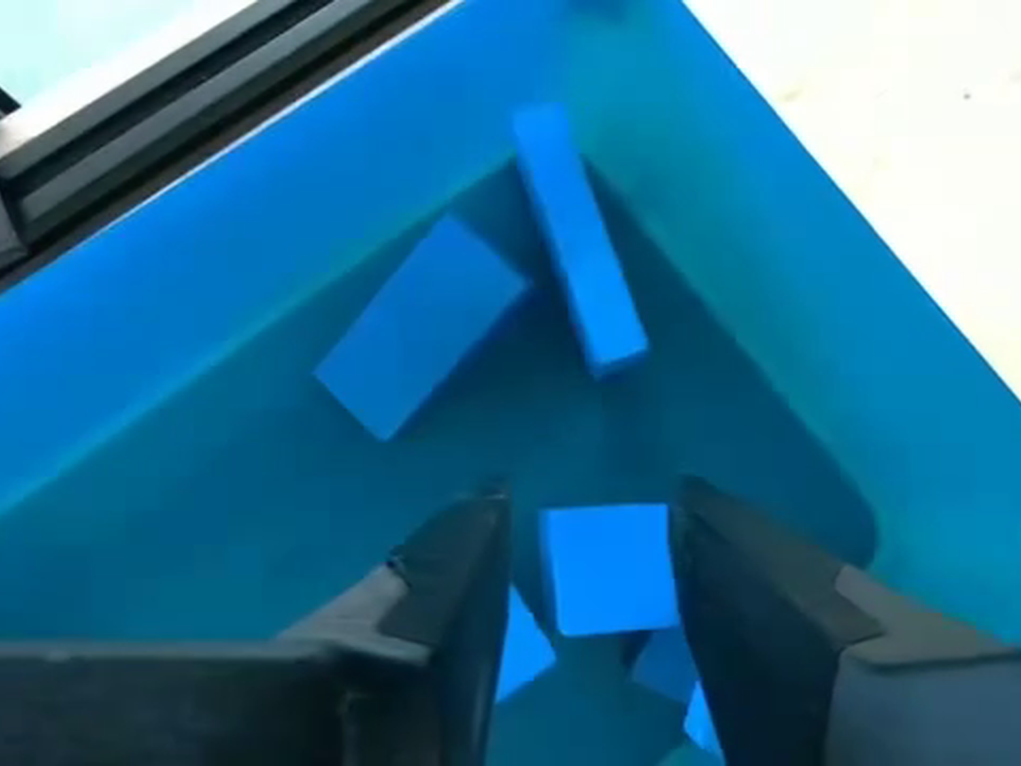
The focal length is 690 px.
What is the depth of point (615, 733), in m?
0.195
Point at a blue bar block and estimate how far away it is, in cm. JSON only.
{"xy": [607, 322], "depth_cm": 19.1}
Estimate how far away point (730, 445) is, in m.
0.209
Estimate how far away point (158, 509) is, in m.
0.192
